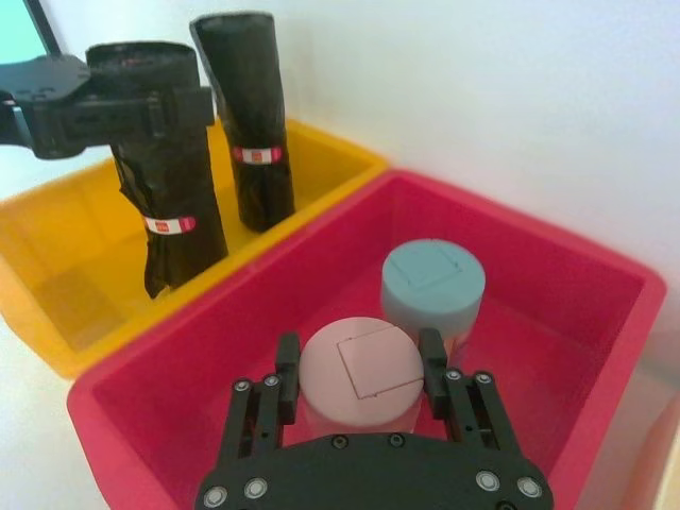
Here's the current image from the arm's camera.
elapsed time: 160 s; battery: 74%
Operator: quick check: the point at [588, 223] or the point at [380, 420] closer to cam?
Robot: the point at [380, 420]
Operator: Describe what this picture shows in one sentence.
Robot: A black gripper holds a pink-topped container over a red bin with a blue-topped container in it, while another black gripper or arm part is near two black-wrapped objects at a yellow bin.
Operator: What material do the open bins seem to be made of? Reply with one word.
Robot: Plastic
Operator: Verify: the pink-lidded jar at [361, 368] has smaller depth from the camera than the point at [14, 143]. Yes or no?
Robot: yes
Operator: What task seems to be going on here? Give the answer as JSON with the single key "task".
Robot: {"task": "sorting items into coloured bins"}
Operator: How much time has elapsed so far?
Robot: 160 seconds have elapsed.
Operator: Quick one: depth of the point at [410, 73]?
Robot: around 28.4 centimeters
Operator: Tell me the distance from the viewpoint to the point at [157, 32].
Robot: around 45.0 centimeters
